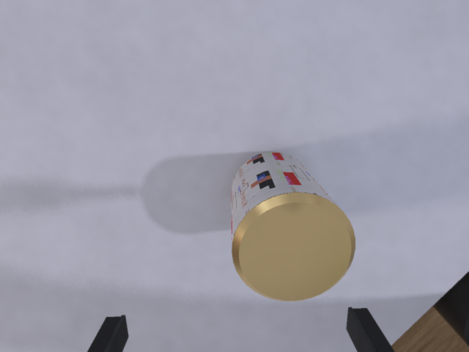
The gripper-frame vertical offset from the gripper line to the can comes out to 0.009m up.
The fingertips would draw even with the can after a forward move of 0.059m.
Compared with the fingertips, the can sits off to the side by 0.030m right.
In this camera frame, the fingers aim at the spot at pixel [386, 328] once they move down.
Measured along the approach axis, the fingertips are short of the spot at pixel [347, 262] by 0.059m.
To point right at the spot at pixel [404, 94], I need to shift 0.147m right and 0.083m up.
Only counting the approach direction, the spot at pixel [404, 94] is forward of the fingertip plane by 0.166m.
